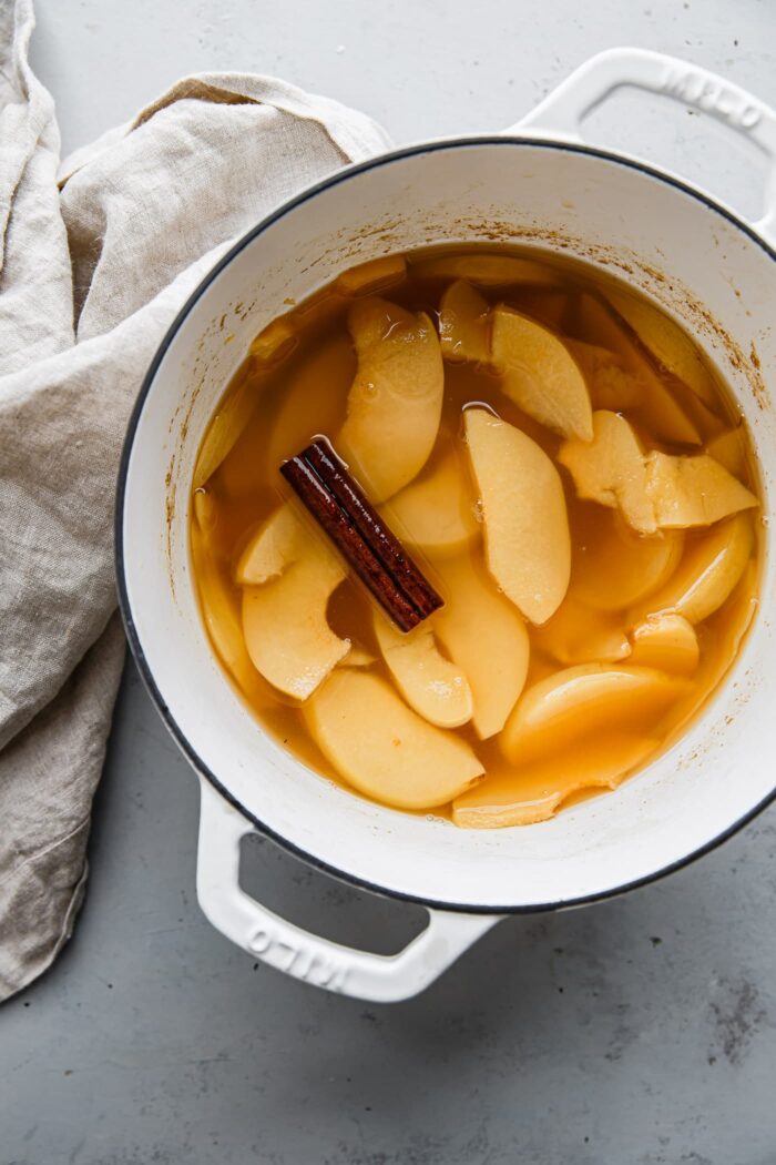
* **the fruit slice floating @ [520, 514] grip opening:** 32 millimetres.
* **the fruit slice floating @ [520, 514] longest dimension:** 85 millimetres.
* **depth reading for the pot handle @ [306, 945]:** 539 millimetres.
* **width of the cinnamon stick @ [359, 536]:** 20 millimetres.
